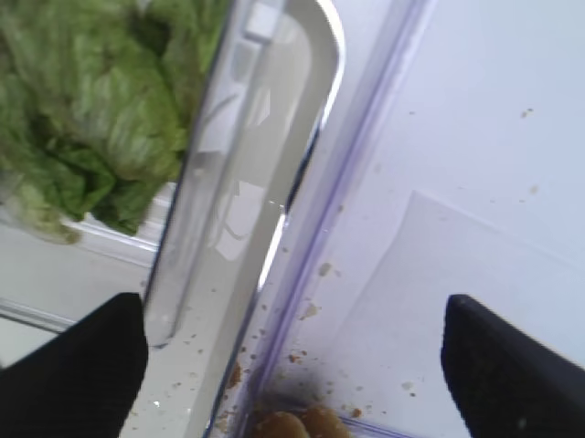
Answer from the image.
Q: Which is closest to the camera between pixel (398, 44) and pixel (154, 248)?
A: The closer one is pixel (398, 44).
Q: Which is closest to the camera between pixel (448, 327) and pixel (568, 347)?
A: The closer one is pixel (448, 327).
Q: Check whether the distance from the camera to pixel (146, 227) is below 0.41 meters.
A: yes
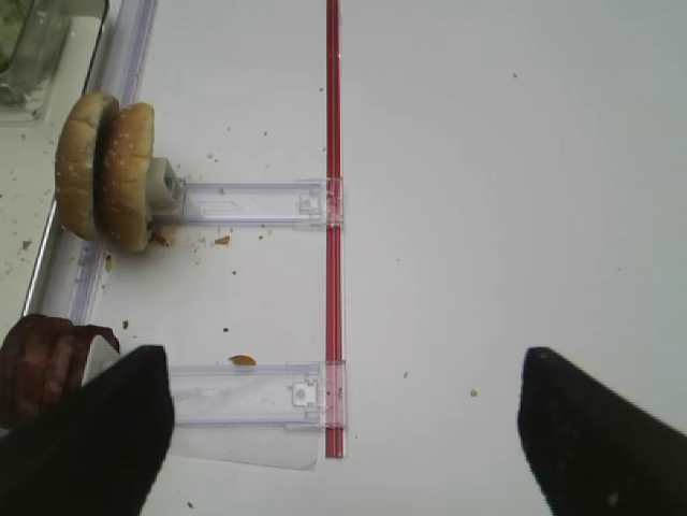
Q: Which is closest to the camera between pixel (542, 356) and pixel (581, 323)?
A: The closer one is pixel (542, 356).
Q: Which is closest to the camera between pixel (616, 214) and pixel (360, 417)?
A: The closer one is pixel (360, 417).
Q: Check whether the distance from the camera to pixel (442, 400) is below 0.7 meters.
A: yes
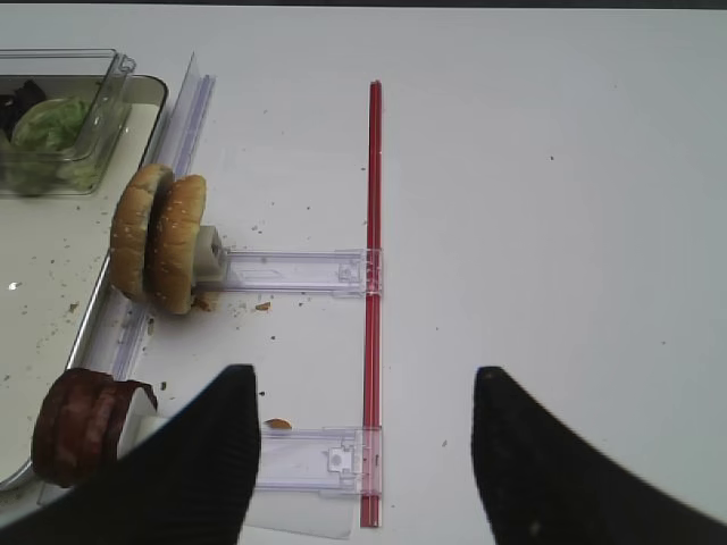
Q: Which is closest to the camera between pixel (450, 176) and pixel (352, 408)?
A: The closer one is pixel (352, 408).
Q: Which is closest to the camera between pixel (387, 285) and pixel (532, 162)?
A: The closer one is pixel (387, 285).
Q: Check whether the distance from the camera to pixel (526, 333) is below 0.17 meters.
A: no
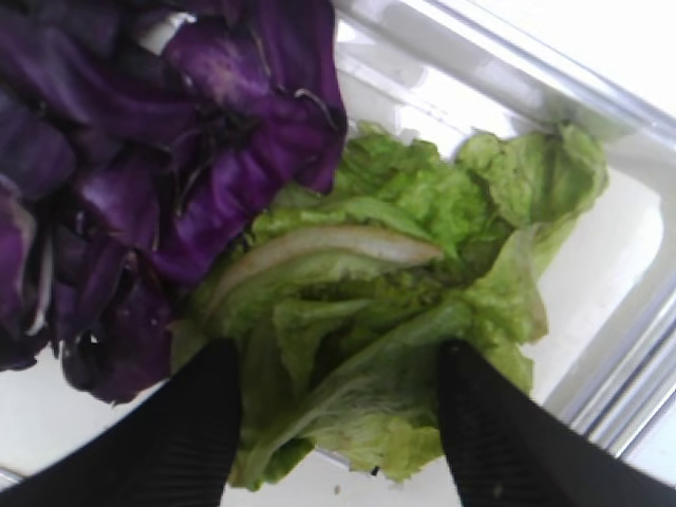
Q: Which is closest to the camera between pixel (330, 487) and pixel (385, 160)?
A: The closer one is pixel (385, 160).
Q: Check whether the distance from the camera to pixel (75, 167) is below 0.09 meters.
A: no
